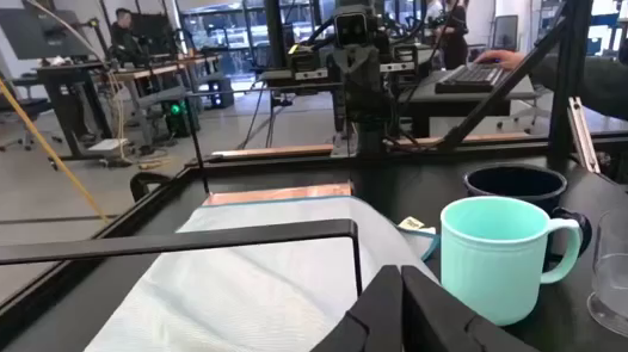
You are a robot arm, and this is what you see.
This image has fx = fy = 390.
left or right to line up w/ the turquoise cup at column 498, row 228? right
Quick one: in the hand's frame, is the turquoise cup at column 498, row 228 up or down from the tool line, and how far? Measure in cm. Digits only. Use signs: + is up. -7.0
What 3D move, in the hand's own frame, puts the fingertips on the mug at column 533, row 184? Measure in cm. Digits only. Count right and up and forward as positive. (16.9, -5.1, 30.4)
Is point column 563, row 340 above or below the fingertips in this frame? below
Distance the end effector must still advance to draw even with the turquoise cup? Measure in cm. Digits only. 22.4
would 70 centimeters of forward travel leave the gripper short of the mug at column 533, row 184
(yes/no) no
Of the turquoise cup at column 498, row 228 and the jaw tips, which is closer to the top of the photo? the turquoise cup at column 498, row 228
